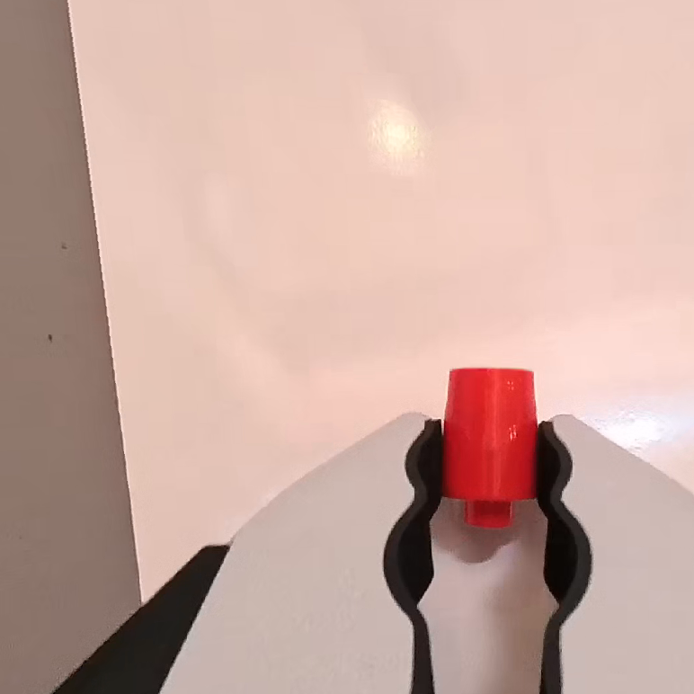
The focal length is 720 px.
> Could you estimate how far the surface at 650,23 is from the camera (cm)? Digits only.
18.0
> Answer this for the image: the surface at 140,127 closer to the camera than the surface at 685,622? Yes or no?
No
> Tell me the distance between the camera and the surface at 457,351. Report lengths in cm. Digits only.
15.5
> If I'm looking through this camera, how far away is the surface at 342,497 (cm)? Digits only.
10.4
> Check whether the distance from the camera to the surface at 199,265 is below 7 cm. Yes or no?
No
> From this vantage point, how far off is the surface at 563,627 (cm)? Digits only.
7.5
> How far apart, point to point, are the surface at 457,351 and the surface at 140,127 (cm)? Digits only.
9.3
